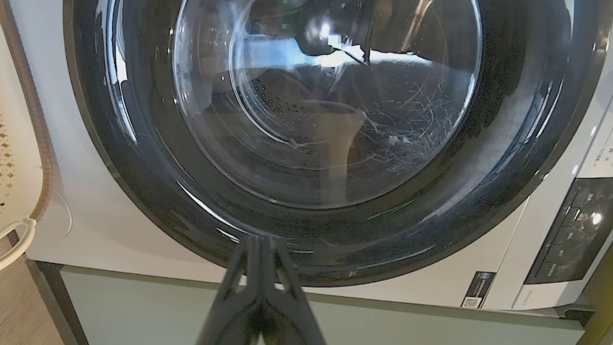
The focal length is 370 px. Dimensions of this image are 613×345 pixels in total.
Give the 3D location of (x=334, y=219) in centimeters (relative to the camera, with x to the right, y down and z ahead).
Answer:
(3.2, 5.5, 44.0)

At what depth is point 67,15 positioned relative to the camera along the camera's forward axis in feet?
1.073

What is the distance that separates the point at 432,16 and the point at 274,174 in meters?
0.224

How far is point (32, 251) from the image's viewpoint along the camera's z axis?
526mm

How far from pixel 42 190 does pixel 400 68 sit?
436 mm

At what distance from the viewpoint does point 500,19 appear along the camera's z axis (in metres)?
0.342

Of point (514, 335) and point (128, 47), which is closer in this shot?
point (128, 47)

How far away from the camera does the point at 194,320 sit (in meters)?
0.559

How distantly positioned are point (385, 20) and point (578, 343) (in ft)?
1.714

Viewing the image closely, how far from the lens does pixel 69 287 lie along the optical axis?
0.557 metres

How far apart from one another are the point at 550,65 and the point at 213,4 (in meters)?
0.309

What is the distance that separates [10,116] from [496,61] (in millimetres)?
520

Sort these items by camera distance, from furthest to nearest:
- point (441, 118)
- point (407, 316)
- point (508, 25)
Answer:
point (407, 316) > point (441, 118) > point (508, 25)

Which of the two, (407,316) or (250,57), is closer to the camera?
(250,57)

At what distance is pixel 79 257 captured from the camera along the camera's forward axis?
1.699 ft

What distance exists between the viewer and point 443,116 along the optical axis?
1.292ft

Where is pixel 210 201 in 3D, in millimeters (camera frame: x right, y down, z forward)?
(-111, 34, 420)

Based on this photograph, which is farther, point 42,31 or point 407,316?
point 407,316

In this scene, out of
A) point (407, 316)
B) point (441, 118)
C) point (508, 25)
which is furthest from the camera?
point (407, 316)

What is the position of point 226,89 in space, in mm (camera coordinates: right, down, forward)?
(-88, -90, 401)

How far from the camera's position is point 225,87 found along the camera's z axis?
40.1cm

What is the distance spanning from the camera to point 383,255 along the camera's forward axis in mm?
433

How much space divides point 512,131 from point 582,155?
0.273 ft
